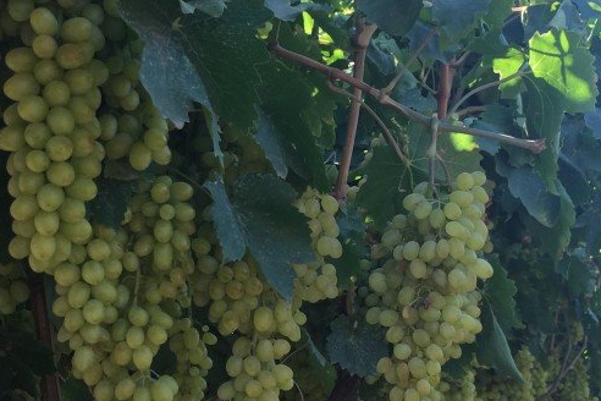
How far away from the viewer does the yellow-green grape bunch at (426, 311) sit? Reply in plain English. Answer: Seen from the camera, the yellow-green grape bunch at (426, 311) lies at a depth of 99 centimetres.
